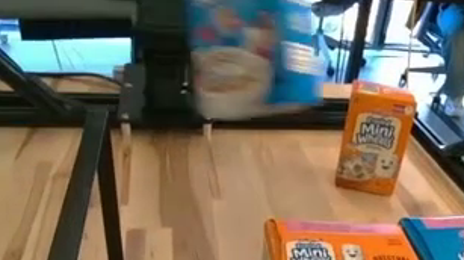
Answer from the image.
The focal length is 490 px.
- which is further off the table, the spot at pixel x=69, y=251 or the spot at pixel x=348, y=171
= spot at pixel x=69, y=251
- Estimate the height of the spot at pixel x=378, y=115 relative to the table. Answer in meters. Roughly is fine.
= 0.10
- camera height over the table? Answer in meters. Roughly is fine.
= 0.31
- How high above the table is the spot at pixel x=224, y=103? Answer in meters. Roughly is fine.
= 0.17
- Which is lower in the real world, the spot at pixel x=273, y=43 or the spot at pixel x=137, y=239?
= spot at pixel x=137, y=239
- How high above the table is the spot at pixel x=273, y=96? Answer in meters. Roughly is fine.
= 0.18
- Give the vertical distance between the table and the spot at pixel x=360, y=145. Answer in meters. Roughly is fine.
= 0.06
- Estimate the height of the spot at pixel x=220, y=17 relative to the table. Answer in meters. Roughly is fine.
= 0.23
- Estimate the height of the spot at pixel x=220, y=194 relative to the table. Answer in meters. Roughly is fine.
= 0.00
